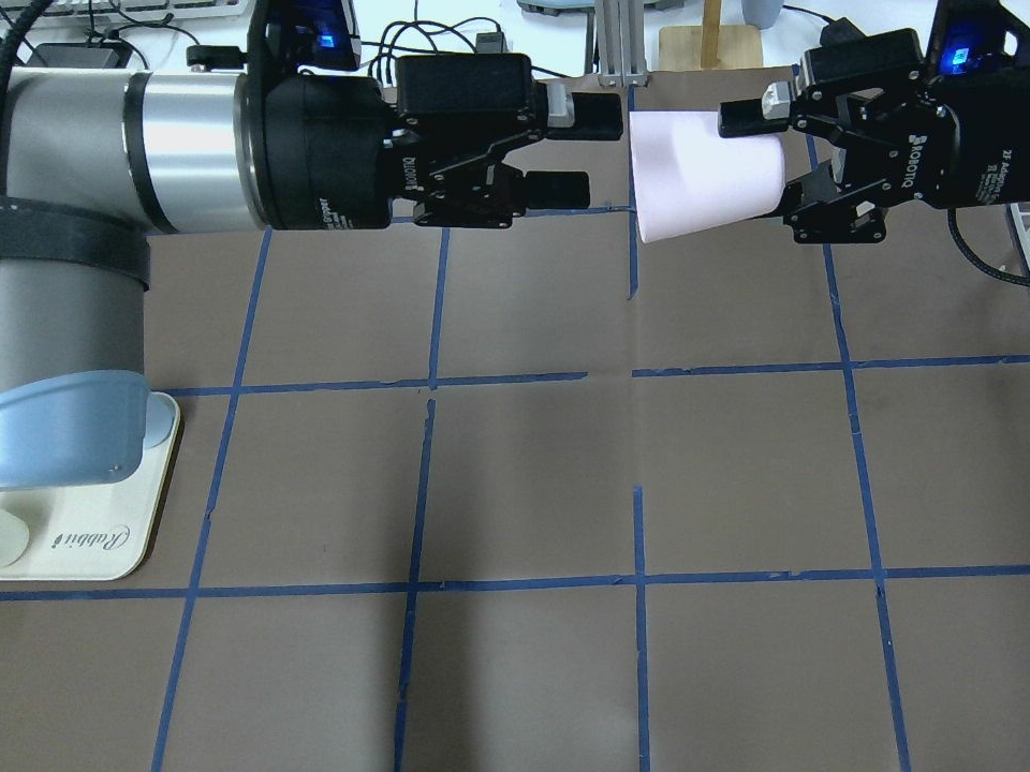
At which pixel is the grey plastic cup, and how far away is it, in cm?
(2, 537), 80.7 cm
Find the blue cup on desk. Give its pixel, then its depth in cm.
(759, 14), 117.9 cm
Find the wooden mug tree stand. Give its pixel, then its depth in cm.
(708, 44), 114.1 cm
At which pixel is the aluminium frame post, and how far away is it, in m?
(620, 24), 0.972 m
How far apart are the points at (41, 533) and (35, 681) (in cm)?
16.0
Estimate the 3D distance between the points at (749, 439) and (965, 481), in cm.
23.3
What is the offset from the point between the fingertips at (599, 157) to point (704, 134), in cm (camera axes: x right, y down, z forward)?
5.9, -1.5, 0.9
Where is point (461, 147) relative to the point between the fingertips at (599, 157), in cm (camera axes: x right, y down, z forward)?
-6.6, 0.9, -4.5
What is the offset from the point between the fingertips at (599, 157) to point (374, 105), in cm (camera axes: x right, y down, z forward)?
-10.3, -0.6, -5.9
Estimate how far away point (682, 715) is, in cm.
72.5
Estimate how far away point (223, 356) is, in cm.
92.3
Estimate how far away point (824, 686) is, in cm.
73.4
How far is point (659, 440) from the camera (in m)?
0.846
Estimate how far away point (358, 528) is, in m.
0.828
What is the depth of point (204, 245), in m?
0.994
